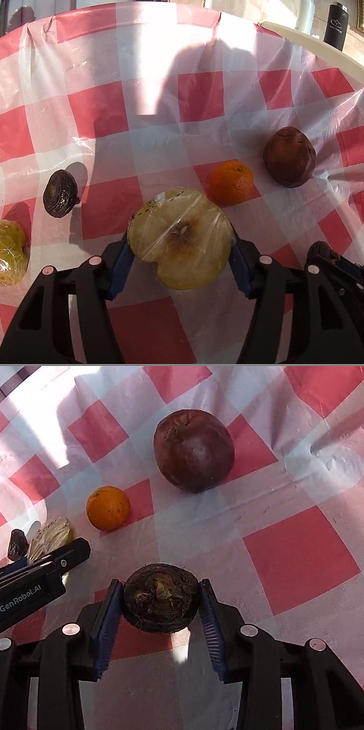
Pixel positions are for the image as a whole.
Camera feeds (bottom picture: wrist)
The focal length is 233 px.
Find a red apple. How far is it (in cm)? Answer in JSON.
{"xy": [193, 455], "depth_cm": 14.8}
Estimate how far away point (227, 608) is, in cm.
9.0
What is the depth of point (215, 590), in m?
0.13
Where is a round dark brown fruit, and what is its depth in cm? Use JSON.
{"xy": [161, 598], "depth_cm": 10.3}
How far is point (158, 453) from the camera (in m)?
0.16
